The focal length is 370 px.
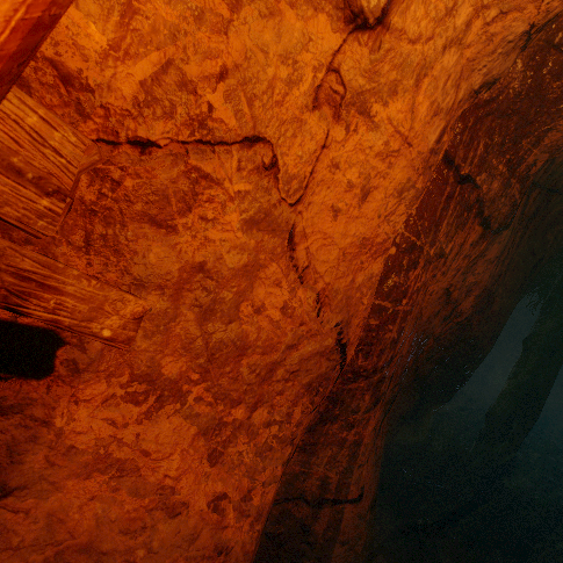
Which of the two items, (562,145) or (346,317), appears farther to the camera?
(562,145)

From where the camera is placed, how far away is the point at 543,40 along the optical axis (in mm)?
2342

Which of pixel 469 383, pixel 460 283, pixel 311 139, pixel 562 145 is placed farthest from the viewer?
pixel 469 383

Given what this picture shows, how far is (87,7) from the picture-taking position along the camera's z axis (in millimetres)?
1142

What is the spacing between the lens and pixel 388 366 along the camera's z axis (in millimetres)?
2766

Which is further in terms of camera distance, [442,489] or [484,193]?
[442,489]

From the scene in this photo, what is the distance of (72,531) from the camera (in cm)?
163

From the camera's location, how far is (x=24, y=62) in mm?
552

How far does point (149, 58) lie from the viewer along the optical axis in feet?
4.10

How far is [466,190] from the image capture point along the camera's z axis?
265 cm

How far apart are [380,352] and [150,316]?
1648 millimetres

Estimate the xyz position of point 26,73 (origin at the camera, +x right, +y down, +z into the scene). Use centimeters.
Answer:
(-78, -63, 114)

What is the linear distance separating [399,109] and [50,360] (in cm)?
198

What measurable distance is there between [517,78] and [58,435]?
326cm

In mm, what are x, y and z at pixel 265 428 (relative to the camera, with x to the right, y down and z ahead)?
(-94, 858, 2157)

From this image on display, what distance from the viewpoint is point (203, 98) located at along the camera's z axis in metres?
1.38

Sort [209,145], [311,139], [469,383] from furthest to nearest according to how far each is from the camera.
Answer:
[469,383], [311,139], [209,145]

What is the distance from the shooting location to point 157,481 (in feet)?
5.85

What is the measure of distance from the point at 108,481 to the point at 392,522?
3486 millimetres

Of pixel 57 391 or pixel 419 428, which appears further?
pixel 419 428

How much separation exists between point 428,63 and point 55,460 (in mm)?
2534

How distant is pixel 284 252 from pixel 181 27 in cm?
104

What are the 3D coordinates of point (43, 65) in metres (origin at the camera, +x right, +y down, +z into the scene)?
(-0.73, -0.66, 1.15)
